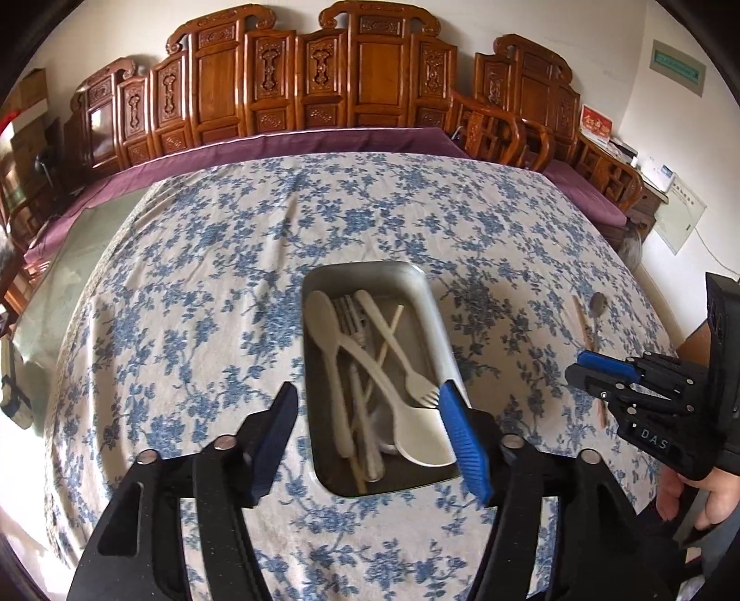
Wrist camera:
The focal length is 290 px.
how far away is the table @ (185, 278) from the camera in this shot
approximately 32.7 cm

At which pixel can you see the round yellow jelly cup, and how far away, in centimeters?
no round yellow jelly cup visible

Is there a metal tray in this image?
yes

